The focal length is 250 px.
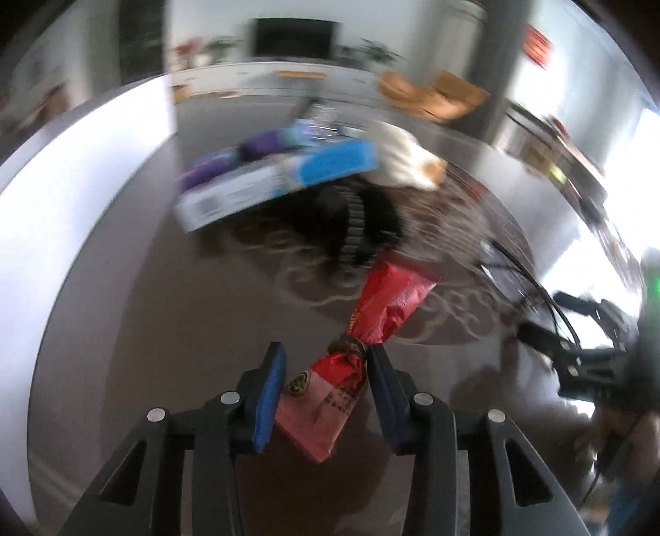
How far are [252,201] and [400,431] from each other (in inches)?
6.76

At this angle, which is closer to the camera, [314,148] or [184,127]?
[314,148]

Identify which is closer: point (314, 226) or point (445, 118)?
point (314, 226)

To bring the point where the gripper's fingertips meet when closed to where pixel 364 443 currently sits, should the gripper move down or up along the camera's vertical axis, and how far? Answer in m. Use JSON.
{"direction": "down", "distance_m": 0.055}

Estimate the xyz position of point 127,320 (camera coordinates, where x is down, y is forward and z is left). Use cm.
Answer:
(2.6, 13.7, 13.8)

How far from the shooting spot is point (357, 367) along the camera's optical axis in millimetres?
104

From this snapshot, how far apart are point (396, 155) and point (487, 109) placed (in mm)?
2537

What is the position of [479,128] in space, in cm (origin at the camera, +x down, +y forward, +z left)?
(-150.0, 179.2, -150.4)

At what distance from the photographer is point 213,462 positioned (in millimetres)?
48

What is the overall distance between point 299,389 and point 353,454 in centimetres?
5.9

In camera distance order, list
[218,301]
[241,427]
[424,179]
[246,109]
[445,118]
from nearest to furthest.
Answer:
[241,427] → [218,301] → [424,179] → [246,109] → [445,118]

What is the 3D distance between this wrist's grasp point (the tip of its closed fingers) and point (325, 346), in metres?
0.022

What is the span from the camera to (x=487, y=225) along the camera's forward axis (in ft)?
0.922

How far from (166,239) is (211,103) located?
1.528ft

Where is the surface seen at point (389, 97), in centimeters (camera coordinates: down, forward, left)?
(-144.2, 155.0, -49.9)

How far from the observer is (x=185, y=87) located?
1.785 m

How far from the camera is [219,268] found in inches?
6.83

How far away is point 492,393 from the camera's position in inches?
5.97

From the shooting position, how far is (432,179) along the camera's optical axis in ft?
0.867

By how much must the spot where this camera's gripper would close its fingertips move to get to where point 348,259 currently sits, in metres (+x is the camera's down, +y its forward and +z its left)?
(-0.052, 0.056, -0.018)

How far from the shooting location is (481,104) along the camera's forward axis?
163.7 cm

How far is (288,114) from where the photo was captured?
0.399 meters

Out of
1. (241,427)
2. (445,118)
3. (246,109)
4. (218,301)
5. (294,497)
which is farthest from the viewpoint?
(445,118)

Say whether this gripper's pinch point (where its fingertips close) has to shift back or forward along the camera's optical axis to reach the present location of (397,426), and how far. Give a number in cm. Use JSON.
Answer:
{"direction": "back", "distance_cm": 6.4}

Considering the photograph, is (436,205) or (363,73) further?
(363,73)

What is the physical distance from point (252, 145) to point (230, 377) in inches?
7.52

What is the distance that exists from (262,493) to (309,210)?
0.638ft
